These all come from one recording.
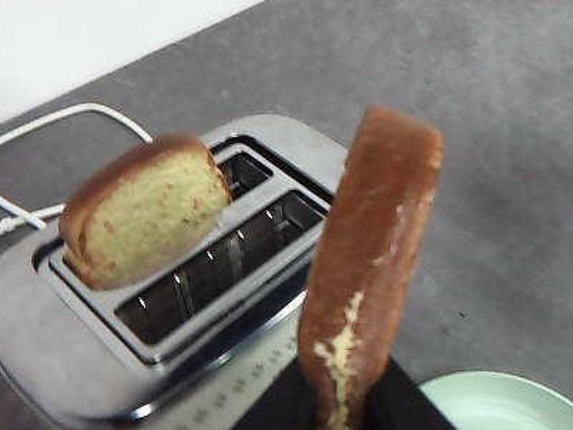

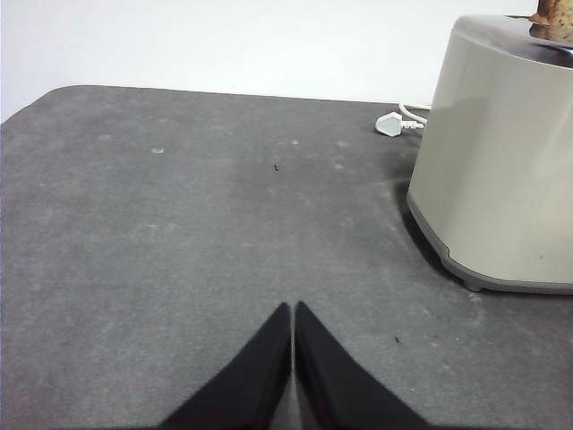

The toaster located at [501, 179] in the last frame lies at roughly 268 mm from the camera.
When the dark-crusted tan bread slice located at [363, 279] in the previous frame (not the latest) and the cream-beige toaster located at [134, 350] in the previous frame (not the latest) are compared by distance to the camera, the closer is the dark-crusted tan bread slice.
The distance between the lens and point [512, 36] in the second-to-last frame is 890 mm.
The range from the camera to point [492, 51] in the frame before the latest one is 862 mm.
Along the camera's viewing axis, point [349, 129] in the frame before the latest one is 757 mm out.
